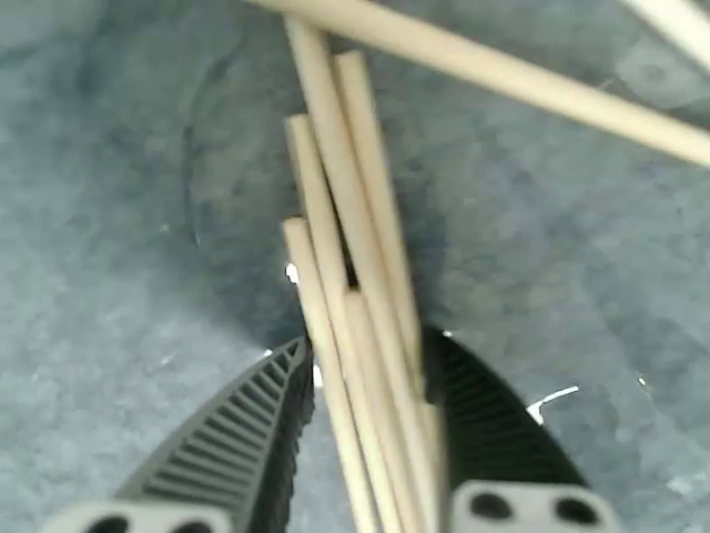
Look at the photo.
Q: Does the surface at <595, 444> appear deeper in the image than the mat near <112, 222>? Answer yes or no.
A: yes
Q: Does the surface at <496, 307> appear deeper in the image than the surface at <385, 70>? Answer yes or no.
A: yes
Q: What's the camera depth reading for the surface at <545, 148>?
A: 9.7 centimetres
